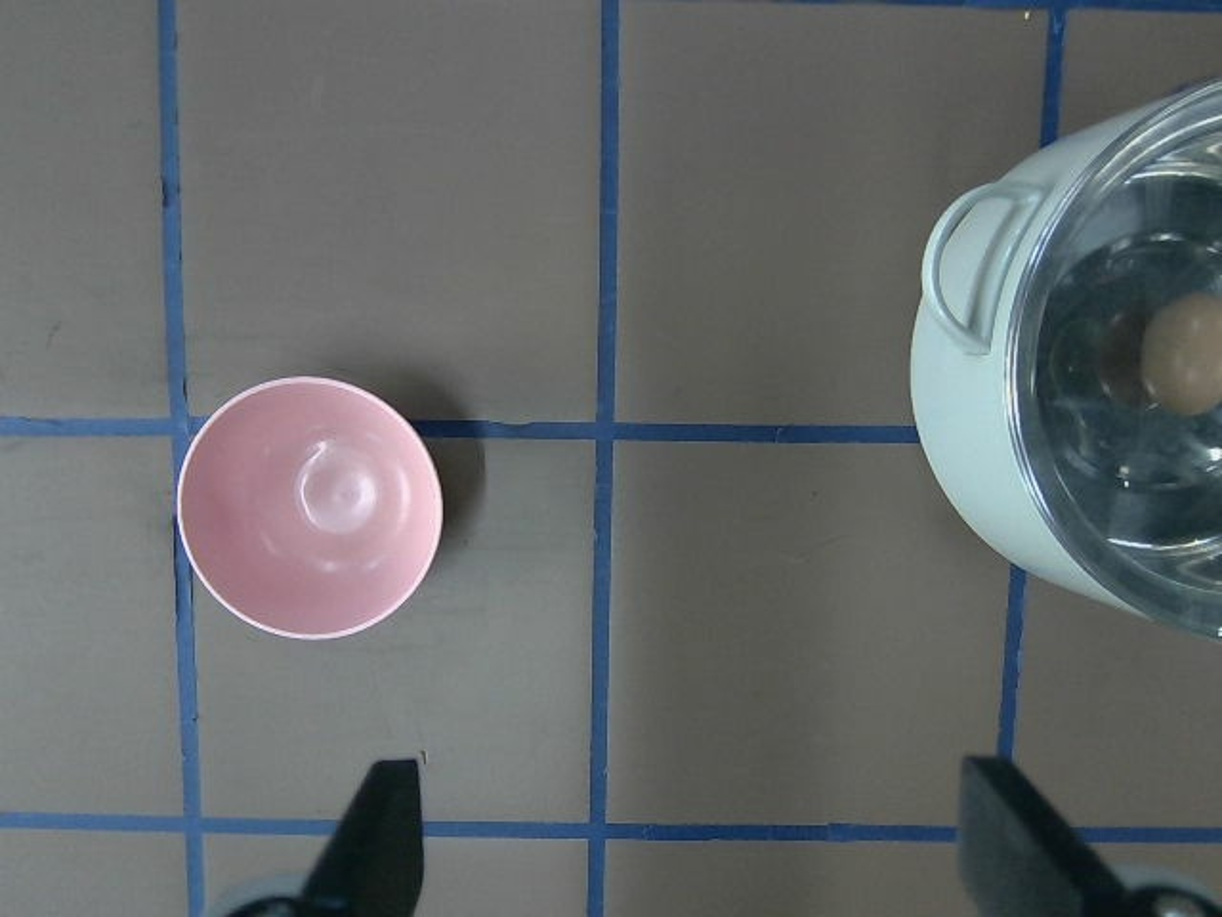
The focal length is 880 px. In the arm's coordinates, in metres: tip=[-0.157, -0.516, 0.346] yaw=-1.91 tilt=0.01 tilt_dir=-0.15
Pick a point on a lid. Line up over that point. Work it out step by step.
Lid: pixel (1114, 354)
Where the gripper would land: (640, 506)
Offset right in the image ≈ 0.246 m
Offset up in the image ≈ 0.082 m
Image right, in the arm's axes = (cos(yaw), sin(yaw)) = (cos(-1.91), sin(-1.91)) = (-0.333, -0.943)
Image up, in the arm's axes = (-sin(yaw), cos(yaw)) = (0.943, -0.333)
Move = offset right × image right + offset up × image up = 0.246 × (-0.333, -0.943) + 0.082 × (0.943, -0.333) = (-0.005, -0.259) m
Target = tip + move = (-0.157, -0.516) + (-0.005, -0.259) = (-0.162, -0.775) m
Length of the move = √((-0.005)² + (-0.259)²) = 0.259 m
Lined up to begin with (within 0.02 m)? 0.259 ≥ 0.02, so no
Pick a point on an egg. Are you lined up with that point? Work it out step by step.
Egg: pixel (1180, 342)
Where the gripper would land: (640, 506)
Offset right in the image ≈ 0.263 m
Offset up in the image ≈ 0.087 m
Image right, in the arm's axes = (cos(yaw), sin(yaw)) = (cos(-1.91), sin(-1.91)) = (-0.333, -0.943)
Image up, in the arm's axes = (-sin(yaw), cos(yaw)) = (0.943, -0.333)
Move = offset right × image right + offset up × image up = 0.263 × (-0.333, -0.943) + 0.087 × (0.943, -0.333) = (-0.006, -0.277) m
Target = tip + move = (-0.157, -0.516) + (-0.006, -0.277) = (-0.163, -0.793) m
Length of the move = √((-0.006)² + (-0.277)²) = 0.277 m
Lined up (within 0.02 m)? 0.277 ≥ 0.02, so no
